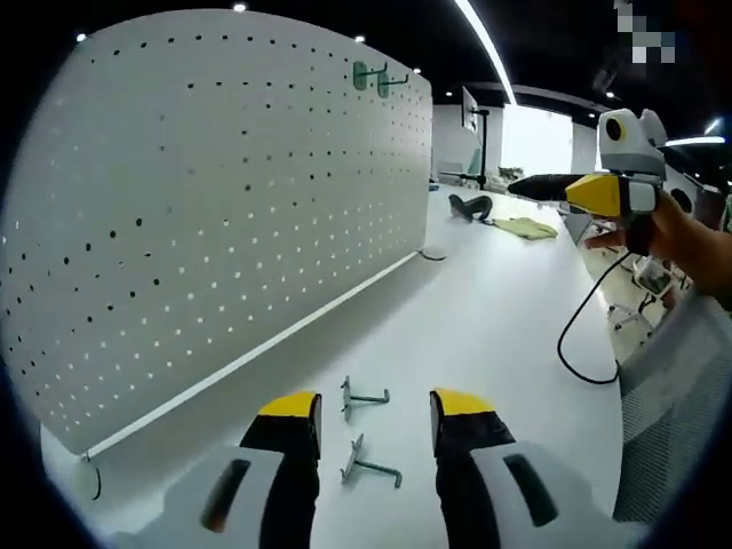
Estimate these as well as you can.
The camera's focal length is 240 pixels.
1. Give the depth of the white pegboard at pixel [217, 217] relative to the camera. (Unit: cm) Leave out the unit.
17.0
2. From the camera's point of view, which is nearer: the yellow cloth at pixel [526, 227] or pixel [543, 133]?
yellow cloth at pixel [526, 227]
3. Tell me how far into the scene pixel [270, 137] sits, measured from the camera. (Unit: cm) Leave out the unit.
18.1
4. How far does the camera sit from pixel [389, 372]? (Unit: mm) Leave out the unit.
235
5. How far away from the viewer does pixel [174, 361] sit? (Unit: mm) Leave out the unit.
162
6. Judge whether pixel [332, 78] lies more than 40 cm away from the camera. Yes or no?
No
